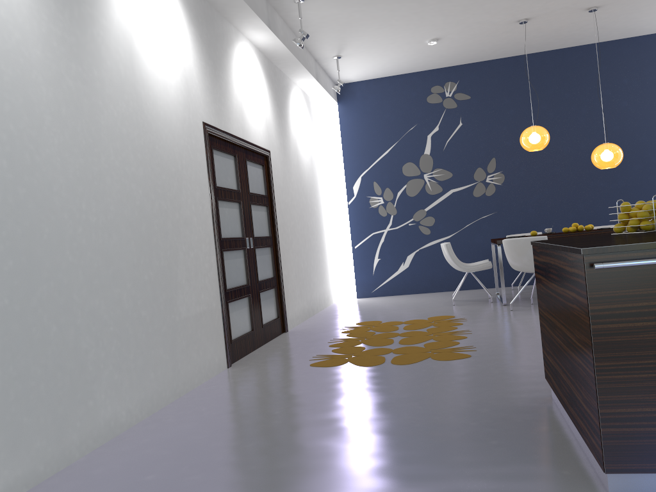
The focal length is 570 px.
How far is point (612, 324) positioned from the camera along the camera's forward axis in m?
1.89

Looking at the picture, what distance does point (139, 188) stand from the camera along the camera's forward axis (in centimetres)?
366

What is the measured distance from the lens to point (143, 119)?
3788 millimetres

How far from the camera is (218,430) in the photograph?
309 centimetres

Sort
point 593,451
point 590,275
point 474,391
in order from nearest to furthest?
point 590,275 → point 593,451 → point 474,391

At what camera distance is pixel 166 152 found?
4048 millimetres

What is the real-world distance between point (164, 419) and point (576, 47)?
26.1 feet

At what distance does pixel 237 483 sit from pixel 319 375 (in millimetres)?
1830

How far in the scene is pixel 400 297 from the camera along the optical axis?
8790 mm

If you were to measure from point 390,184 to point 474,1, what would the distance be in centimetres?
329

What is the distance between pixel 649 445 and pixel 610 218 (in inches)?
288

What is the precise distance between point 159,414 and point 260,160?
129 inches

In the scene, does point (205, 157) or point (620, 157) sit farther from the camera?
point (620, 157)

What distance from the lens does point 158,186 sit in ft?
12.8

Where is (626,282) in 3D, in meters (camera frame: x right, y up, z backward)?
(0.99, -0.12, -1.88)

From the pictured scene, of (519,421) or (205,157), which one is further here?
(205,157)

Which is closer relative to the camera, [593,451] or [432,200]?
[593,451]

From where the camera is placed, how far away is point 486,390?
11.0ft

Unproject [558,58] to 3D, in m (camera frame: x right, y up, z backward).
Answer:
(3.46, 2.81, -8.51)

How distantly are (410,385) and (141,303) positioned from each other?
177 cm

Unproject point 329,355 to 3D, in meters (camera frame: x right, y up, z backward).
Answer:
(0.01, -0.93, -4.82)

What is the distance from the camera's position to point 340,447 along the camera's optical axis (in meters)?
2.65

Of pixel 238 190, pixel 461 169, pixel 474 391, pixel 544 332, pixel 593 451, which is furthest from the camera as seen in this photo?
pixel 461 169
